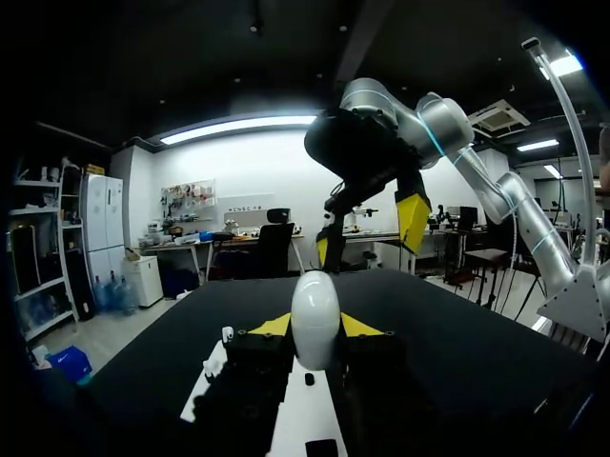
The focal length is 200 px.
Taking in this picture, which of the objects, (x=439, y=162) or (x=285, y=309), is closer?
(x=285, y=309)

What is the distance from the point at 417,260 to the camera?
3.34 meters

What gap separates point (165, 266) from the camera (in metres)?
2.65

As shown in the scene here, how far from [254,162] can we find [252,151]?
203 millimetres

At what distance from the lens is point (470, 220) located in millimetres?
2178

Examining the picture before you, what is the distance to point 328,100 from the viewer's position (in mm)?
2813

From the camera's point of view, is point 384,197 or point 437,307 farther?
point 384,197

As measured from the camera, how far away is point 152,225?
259.5 centimetres

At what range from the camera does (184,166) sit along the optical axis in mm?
2794

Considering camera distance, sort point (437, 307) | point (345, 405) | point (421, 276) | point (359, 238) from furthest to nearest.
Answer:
point (421, 276), point (359, 238), point (437, 307), point (345, 405)

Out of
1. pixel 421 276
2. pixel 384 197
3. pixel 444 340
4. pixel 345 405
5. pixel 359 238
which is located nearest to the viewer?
pixel 345 405

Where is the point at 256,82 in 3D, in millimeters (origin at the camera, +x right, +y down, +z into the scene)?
(-945, -2396, 2250)

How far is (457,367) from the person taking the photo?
0.17m

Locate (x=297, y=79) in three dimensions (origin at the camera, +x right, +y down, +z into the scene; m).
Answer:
(-0.325, -2.452, 2.338)

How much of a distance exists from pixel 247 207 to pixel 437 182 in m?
3.47

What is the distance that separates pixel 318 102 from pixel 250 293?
339.1cm

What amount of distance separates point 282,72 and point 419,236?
324.9 centimetres

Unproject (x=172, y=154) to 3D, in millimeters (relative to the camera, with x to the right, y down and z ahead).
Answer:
(-2727, -1582, 2744)

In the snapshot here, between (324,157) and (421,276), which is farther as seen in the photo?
(421,276)

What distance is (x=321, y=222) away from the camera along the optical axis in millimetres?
3105

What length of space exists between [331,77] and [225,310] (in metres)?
3.21

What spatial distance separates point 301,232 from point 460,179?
3.48 metres

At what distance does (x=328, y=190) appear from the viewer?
3.09 metres
